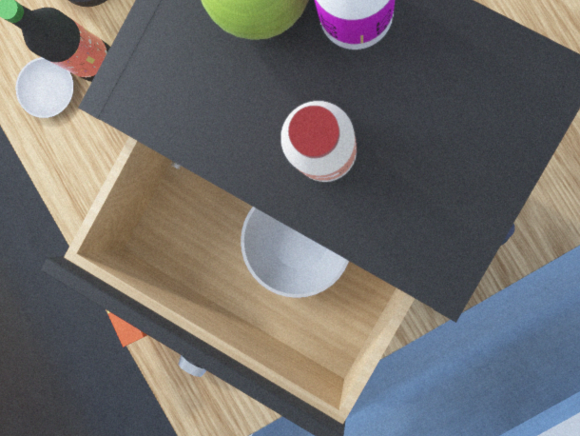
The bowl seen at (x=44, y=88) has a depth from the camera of 49 inches.
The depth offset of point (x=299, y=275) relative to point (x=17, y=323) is -18 inches.
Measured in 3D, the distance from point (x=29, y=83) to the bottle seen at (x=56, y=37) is 10 inches.
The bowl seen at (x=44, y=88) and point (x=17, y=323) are 17 inches apart.
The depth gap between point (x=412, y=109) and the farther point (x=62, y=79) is 29 inches.
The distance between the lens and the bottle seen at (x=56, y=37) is 40 inches.
